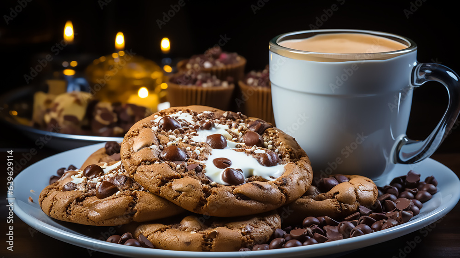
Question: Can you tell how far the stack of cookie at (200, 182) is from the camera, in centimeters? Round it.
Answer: Approximately 32 centimeters.

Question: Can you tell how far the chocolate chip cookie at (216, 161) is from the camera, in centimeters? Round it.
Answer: Approximately 33 centimeters.

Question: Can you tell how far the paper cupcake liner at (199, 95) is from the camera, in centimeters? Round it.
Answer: Approximately 55 centimeters.

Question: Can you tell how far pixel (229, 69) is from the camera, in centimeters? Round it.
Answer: Approximately 59 centimeters.

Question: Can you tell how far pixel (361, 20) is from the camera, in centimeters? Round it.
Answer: Approximately 60 centimeters.

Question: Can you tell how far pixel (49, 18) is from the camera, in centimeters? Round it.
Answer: Approximately 68 centimeters.

